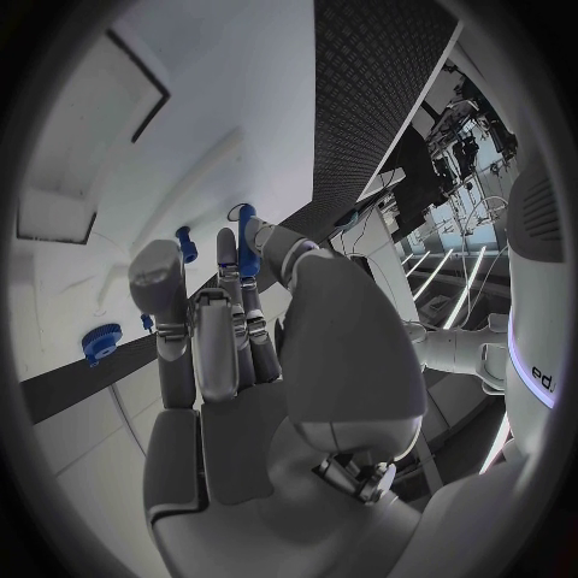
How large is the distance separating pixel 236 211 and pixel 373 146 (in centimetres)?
20.6

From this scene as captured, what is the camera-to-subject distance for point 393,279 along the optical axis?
1.266 metres

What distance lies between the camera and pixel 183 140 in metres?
0.058

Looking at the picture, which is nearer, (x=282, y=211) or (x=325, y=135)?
(x=325, y=135)

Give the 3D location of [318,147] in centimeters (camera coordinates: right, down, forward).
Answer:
(3.3, -11.0, 13.2)

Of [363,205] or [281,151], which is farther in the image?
[363,205]

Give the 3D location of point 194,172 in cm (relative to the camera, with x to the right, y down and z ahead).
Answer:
(-5.4, -5.5, 7.8)

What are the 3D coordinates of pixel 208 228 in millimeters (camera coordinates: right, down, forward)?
(-69, -44, 134)

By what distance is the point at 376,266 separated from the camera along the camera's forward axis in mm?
1288

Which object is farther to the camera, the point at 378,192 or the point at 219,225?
the point at 378,192

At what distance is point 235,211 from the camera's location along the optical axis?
0.139 meters

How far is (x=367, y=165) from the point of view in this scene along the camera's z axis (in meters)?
0.231

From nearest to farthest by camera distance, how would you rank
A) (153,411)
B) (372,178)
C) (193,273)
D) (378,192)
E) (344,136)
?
(344,136) → (193,273) → (372,178) → (378,192) → (153,411)

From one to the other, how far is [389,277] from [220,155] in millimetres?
1542

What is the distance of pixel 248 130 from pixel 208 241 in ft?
0.332

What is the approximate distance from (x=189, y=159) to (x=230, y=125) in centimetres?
2.7

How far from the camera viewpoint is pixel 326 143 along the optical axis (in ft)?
0.437

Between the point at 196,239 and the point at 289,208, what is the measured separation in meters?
0.131

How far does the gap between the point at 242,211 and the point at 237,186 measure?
0.066 ft

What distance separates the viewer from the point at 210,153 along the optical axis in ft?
0.245

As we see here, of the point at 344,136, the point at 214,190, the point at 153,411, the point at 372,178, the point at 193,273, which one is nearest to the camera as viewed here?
the point at 214,190

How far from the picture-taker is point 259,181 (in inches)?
4.94

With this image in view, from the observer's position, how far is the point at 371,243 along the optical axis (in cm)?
129.0
